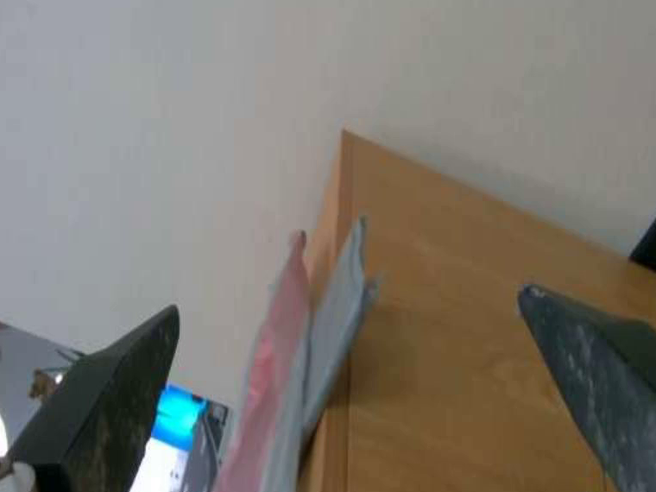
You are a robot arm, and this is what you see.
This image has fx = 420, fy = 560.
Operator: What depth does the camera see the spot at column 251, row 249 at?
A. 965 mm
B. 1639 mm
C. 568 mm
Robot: C. 568 mm
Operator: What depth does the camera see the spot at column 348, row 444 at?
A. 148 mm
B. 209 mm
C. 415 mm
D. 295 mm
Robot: B. 209 mm
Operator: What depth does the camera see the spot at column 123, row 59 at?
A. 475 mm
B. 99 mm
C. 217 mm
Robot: A. 475 mm
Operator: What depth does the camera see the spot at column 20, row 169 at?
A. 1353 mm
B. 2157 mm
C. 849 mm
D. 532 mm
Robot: D. 532 mm
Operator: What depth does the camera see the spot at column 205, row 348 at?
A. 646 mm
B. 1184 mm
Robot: A. 646 mm
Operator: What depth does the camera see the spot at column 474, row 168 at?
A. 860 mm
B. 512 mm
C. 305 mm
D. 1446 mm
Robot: B. 512 mm
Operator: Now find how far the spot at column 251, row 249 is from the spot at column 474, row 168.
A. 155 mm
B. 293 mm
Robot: B. 293 mm
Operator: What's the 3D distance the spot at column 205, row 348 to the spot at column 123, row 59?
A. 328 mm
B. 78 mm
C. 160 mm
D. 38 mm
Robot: A. 328 mm
